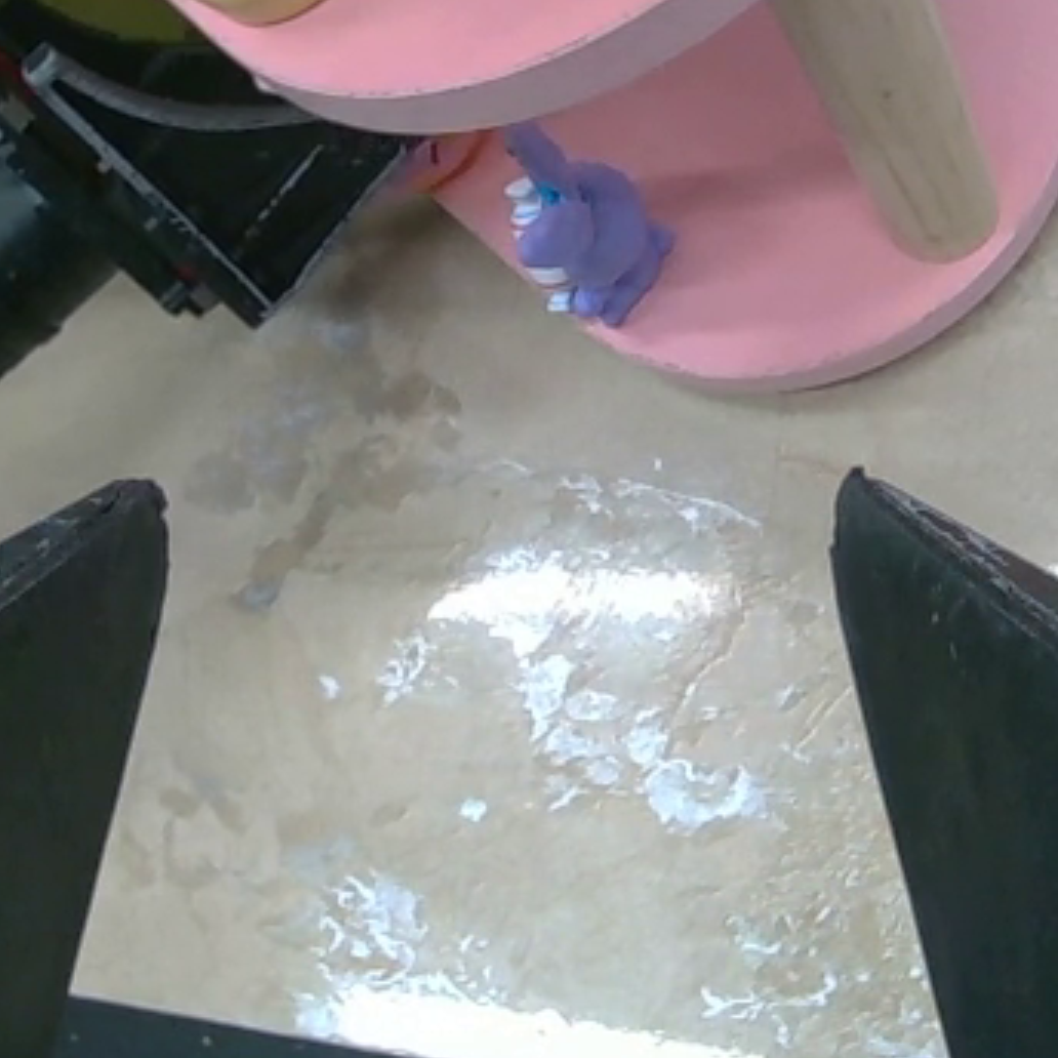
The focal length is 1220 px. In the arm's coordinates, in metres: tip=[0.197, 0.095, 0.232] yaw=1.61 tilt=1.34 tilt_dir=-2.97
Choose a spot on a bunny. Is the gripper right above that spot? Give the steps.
Bunny: pixel (592, 232)
Where the gripper would land: (899, 725)
Offset right in the image ≈ -0.042 m
Offset up in the image ≈ 0.114 m
Image right, in the arm's axes = (cos(yaw), sin(yaw)) = (cos(1.61), sin(1.61)) = (-0.039, 0.999)
Image up, in the arm's axes = (-sin(yaw), cos(yaw)) = (-0.999, -0.039)
Move = offset right × image right + offset up × image up = -0.042 × (-0.039, 0.999) + 0.114 × (-0.999, -0.039) = (-0.112, -0.046) m
Target = tip + move = (0.197, 0.095) + (-0.112, -0.046) = (0.085, 0.049) m
Length of the move = √((-0.112)² + (-0.046)²) = 0.121 m
Lined up (within 0.02 m)? 0.121 ≥ 0.02, so no
